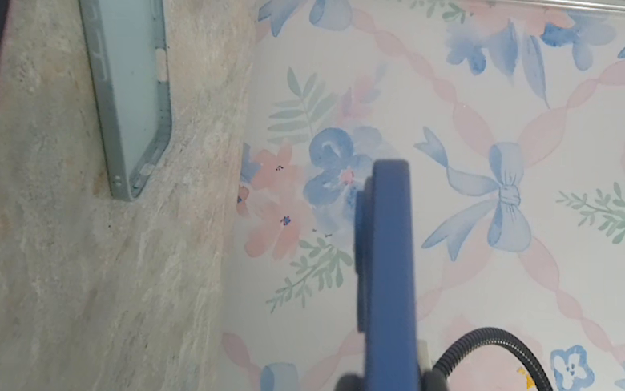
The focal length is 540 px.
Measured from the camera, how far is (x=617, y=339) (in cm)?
72.4

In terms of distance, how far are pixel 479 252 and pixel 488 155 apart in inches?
5.00

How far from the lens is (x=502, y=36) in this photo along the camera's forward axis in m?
0.74

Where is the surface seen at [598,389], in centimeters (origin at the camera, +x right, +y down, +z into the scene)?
(38.6, 23.9, 72.5)

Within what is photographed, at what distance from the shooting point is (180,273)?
49.1cm

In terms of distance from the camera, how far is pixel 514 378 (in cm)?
73.3

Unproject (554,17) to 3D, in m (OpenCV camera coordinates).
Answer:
(0.364, -0.248, 0.738)

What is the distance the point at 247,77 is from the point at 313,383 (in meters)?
0.38

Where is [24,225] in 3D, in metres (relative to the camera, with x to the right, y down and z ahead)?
(-0.118, 0.009, 0.251)

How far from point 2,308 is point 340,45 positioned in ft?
1.94

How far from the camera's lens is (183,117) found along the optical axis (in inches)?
17.34

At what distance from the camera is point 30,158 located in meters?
0.25

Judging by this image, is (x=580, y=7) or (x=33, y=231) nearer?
(x=33, y=231)

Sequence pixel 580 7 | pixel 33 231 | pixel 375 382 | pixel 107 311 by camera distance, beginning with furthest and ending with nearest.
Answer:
pixel 580 7, pixel 107 311, pixel 33 231, pixel 375 382

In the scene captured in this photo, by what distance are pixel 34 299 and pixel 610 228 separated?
0.71 metres

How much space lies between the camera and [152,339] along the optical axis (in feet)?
1.45

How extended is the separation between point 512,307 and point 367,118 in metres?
0.31

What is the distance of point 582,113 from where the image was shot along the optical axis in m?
0.73

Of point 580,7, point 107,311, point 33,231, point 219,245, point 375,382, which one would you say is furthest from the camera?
point 580,7

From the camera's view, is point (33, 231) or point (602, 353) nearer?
point (33, 231)

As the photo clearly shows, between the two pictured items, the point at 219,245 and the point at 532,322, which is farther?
the point at 532,322

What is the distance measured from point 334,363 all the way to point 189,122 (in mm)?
414

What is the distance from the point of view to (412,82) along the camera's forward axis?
753 mm
